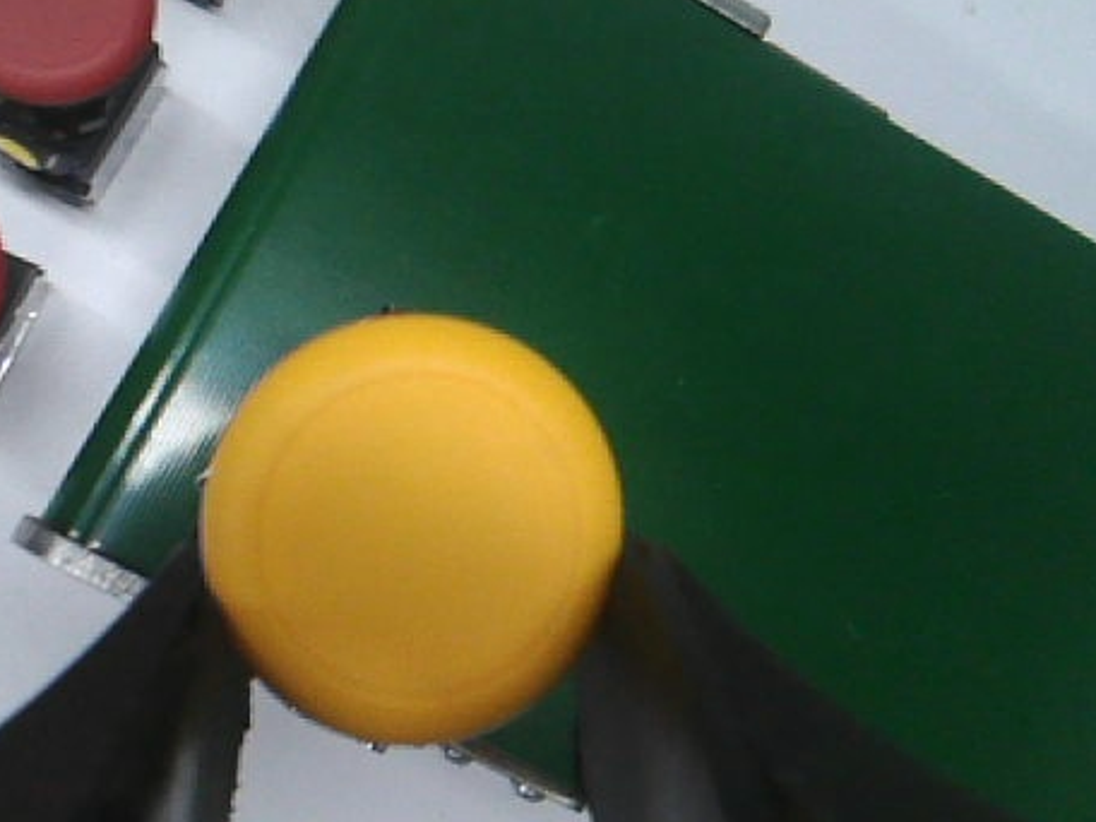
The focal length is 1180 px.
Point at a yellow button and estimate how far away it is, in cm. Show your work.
Pixel: (409, 513)
Endpoints: (315, 717), (506, 334)
Size in pixels = √((506 − 315)² + (717 − 334)²) = 428 px
Physical size ≈ 4.2 cm
Depth = focal length × physical size / size in pixels = 1180 × 4.2 / 428 = 11.6 cm
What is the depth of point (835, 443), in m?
0.24
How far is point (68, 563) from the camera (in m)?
0.20
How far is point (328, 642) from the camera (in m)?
0.11
